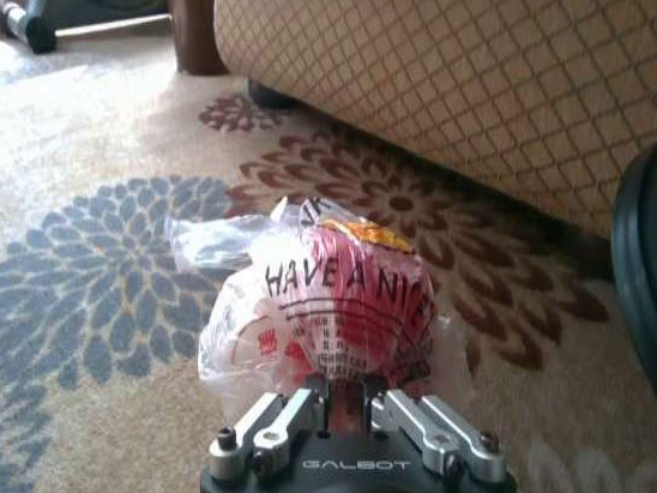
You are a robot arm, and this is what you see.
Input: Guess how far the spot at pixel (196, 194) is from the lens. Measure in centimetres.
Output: 64.4 cm.
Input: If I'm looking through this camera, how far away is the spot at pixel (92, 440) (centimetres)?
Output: 34.3 cm.
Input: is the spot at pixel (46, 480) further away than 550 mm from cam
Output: No.
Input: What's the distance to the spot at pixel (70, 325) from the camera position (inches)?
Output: 17.3 in.
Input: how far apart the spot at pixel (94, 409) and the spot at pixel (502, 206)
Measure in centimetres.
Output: 58.5 cm.
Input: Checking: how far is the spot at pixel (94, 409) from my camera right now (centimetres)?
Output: 36.5 cm.
